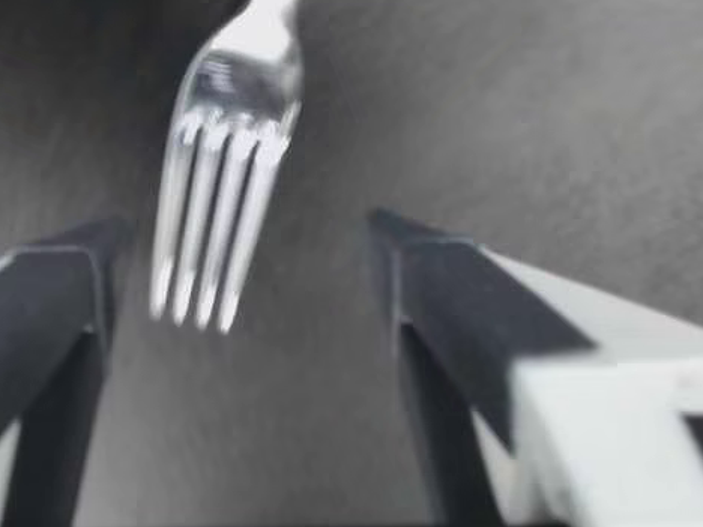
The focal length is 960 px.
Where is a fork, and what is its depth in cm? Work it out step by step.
Location: (238, 104)
Opposite edges: (195, 58), (300, 88)
Span in pixels = sqrt((300 - 195)^2 + (88 - 58)^2) = 109 px
Physical span ≈ 2.5 cm
Distance = focal length * physical span / span in pixels = 960 * 2.5 / 109 = 22.0 cm
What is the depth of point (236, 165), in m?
0.222
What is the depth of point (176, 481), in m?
0.257
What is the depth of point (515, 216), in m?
0.237
